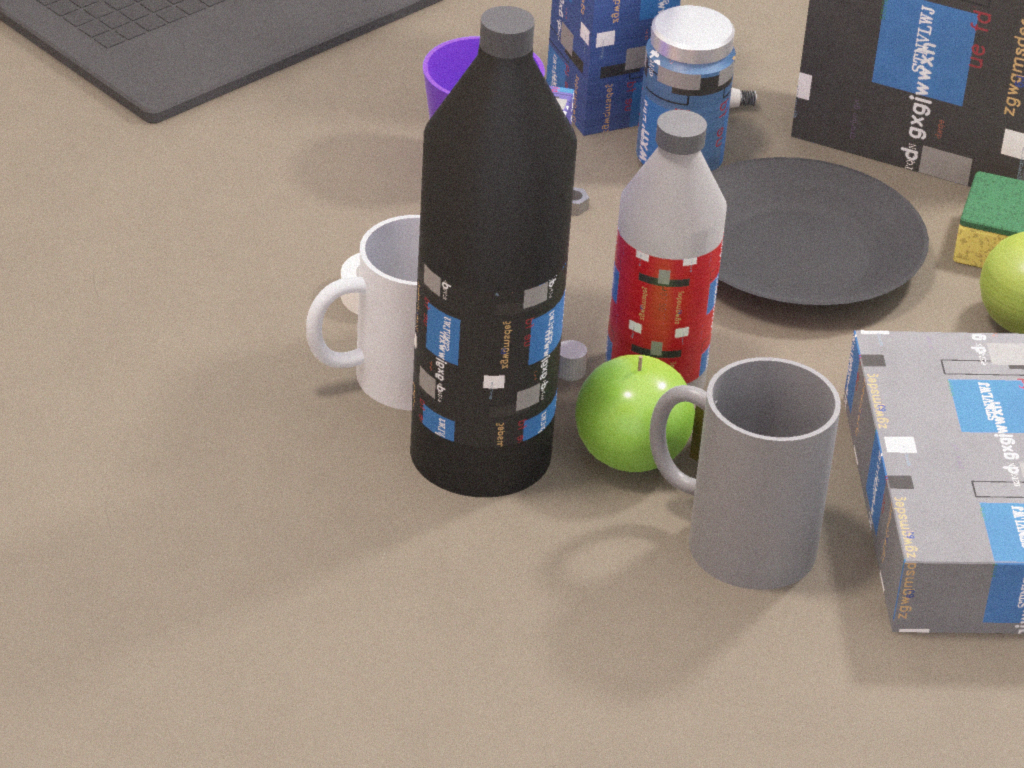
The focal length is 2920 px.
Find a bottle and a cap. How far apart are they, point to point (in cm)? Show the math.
Bottle: pixel (668, 253), depth ≈ 178.2 cm
Cap: pixel (572, 360), depth ≈ 186.1 cm
Offset across the image ≈ 8.6 cm
Depth offset = 186.1 − 178.2 = 7.9 cm
Straight-line distance = √(offset across the image² + depth offset²) = √(8.6² + 7.9²) = 11.7 cm
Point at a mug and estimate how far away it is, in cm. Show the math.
Pixel: (755, 474)
Edges: (719, 579), (754, 358)
Span in the image = √((754 − 719)² + (579 − 358)²) = 224 px
Physical span ≈ 13.3 cm
Distance from the camera = focal length × physical span ÷ span in the image = 2920 × 13.3 ÷ 224 = 173.4 cm
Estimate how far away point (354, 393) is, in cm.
184.8
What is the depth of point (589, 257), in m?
1.98
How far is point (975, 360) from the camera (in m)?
1.82
